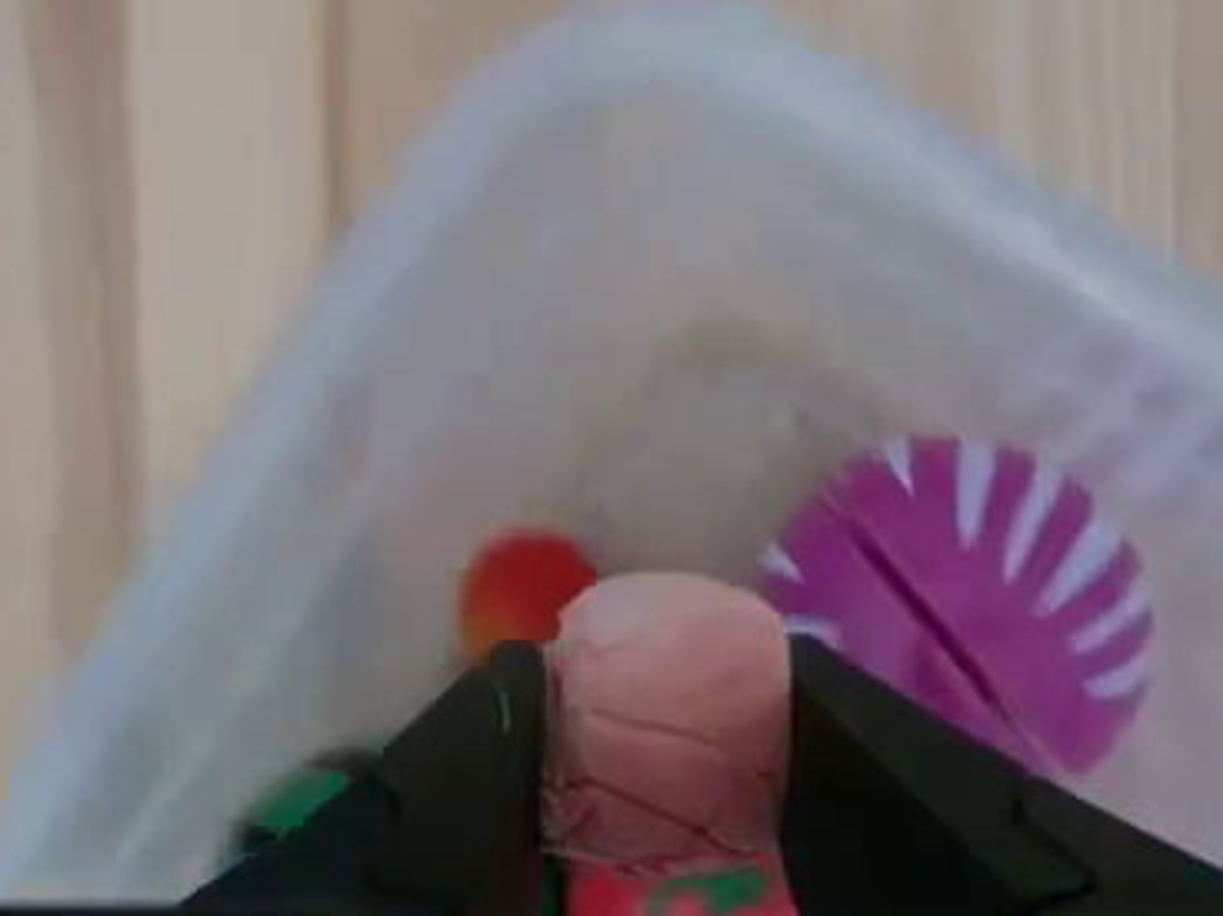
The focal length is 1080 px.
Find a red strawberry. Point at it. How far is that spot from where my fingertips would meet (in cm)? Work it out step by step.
Where the fingertips would meet: pixel (652, 682), depth ≈ 10.9 cm
Red strawberry: pixel (531, 571), depth ≈ 16.9 cm
Forward = object depth - fingertip depth = 16.9 - 10.9 = 6.0 cm
Right of the fingertips ≈ -1.3 cm
Down from the fingertips ≈ -0.7 cm
Total distance = √(forward² + right² + down²) = √(6.0² + (-1.3)² + (-0.7)²) = 6.2 cm
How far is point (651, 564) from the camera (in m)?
0.17
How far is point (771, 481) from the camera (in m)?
0.17
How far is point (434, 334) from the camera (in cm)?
18.4
